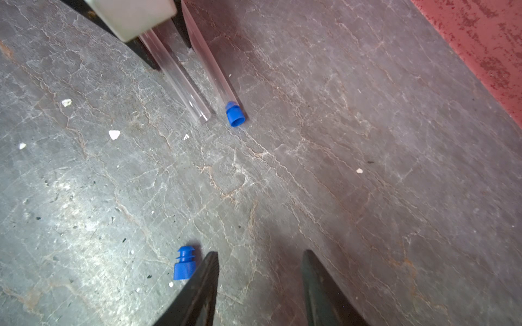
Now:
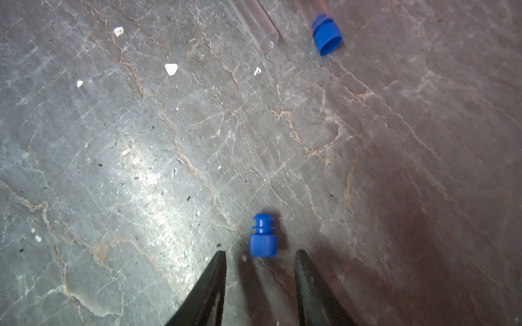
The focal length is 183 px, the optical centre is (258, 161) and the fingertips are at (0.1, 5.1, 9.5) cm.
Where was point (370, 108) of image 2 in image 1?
[266, 163]
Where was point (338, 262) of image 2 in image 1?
[244, 276]
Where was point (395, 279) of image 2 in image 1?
[283, 283]
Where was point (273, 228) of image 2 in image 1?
[193, 256]
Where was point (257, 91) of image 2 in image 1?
[185, 152]
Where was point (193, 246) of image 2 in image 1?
[126, 281]
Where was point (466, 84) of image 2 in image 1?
[324, 146]
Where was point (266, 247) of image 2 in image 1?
[186, 272]
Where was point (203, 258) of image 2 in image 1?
[135, 290]
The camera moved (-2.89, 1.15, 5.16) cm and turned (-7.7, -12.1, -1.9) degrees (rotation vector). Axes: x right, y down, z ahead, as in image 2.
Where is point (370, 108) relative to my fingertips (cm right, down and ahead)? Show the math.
In image 1: (266, 163)
Lens distortion: small
Corrected for the turn = (266, 163) rotated by (7.7, 12.1, 1.9) degrees = (306, 139)
Disparity in x = 306 - 370 = -64 px
Pixels from centre = 306 - 258 = 48 px
Depth = (focal length * move right - pixels from centre * move ahead) / disparity = (183 * (-2.89) - 48 * 5.16) / (-64) = (-528.87 - 247.68) / (-64) = -776.55 / (-64) = 12.1 cm
Right of the camera: about 7.4 cm
Down from the camera: about -3.2 cm
From the fingertips = (right, down, depth) - fingertips = (7.4, -3.2, 12.1) - (0.1, 5.1, 9.5) = (7.3, -8.3, 2.6) cm
Would the fingertips close on that exact spot? no
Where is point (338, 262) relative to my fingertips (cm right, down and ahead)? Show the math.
In image 1: (244, 276)
Lens distortion: small
Corrected for the turn = (244, 276) rotated by (7.7, 12.1, 1.9) degrees = (279, 245)
Disparity in x = 279 - 338 = -59 px
Pixels from centre = 279 - 258 = 21 px
Depth = (focal length * move right - pixels from centre * move ahead) / disparity = (183 * (-2.89) - 21 * 5.16) / (-59) = (-528.87 - 108.36) / (-59) = -637.23 / (-59) = 10.8 cm
Right of the camera: about 4.8 cm
Down from the camera: about 5.6 cm
From the fingertips = (right, down, depth) - fingertips = (4.8, 5.6, 10.8) - (0.1, 5.1, 9.5) = (4.7, 0.5, 1.3) cm
Would the fingertips close on that exact spot? maybe
